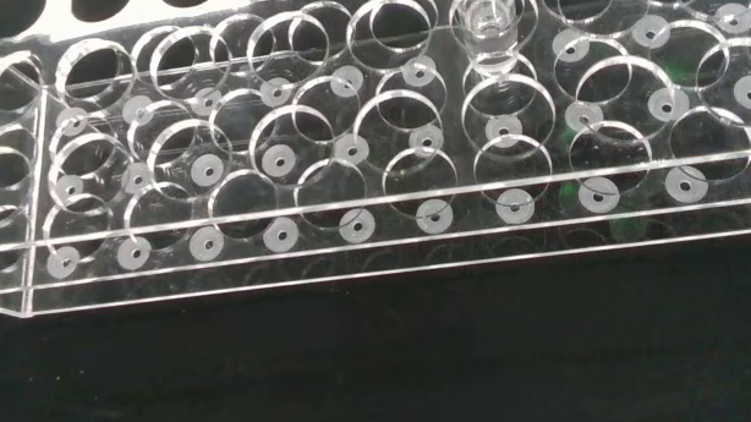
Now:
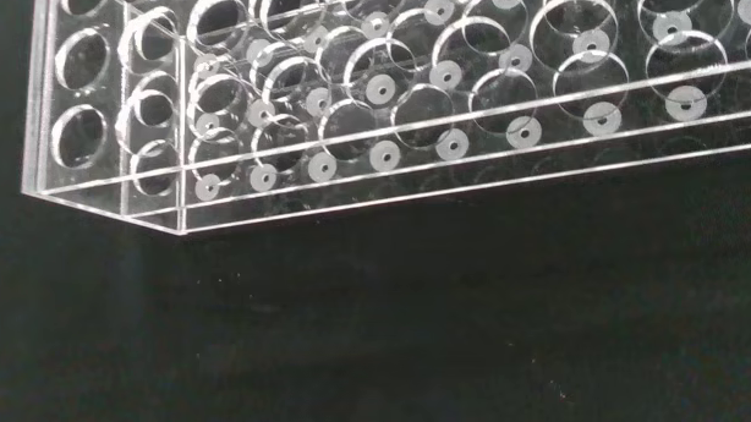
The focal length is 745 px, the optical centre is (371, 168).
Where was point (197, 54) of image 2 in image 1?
[62, 107]
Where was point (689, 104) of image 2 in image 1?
[601, 196]
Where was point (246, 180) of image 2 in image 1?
[112, 255]
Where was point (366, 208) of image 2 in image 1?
[252, 292]
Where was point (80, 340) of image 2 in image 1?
out of view
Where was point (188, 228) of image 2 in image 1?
[35, 310]
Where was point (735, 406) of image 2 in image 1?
out of view
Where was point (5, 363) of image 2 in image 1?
out of view
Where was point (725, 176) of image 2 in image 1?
[636, 272]
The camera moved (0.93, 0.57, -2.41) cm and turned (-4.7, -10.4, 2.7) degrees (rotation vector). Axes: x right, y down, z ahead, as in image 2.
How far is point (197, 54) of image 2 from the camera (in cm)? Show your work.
Same point in image 1: (62, 107)
Lens distortion: small
Without the rotation = (62, 107) rotated by (4.7, 10.4, -2.7) degrees = (205, 61)
Disparity in x = 205 − 197 = 8 px, too small to triangulate
Depth by eye ≈ 27.6 cm
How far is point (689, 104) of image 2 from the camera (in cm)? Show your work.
Same point in image 1: (601, 196)
Lens distortion: small
Without the rotation = (601, 196) rotated by (4.7, 10.4, -2.7) degrees = (760, 119)
Disparity in x = 760 − 689 = 71 px
Pixels from centre = 760 − 371 = 389 px
Depth = (focal length × move right − pixels from centre × move ahead) / disparity = (745 × 0.93 − 389 × (-2.41)) / 71 = (692.85 − (-937.49)) / 71 = 1630.34 / 71 = 23.0 cm
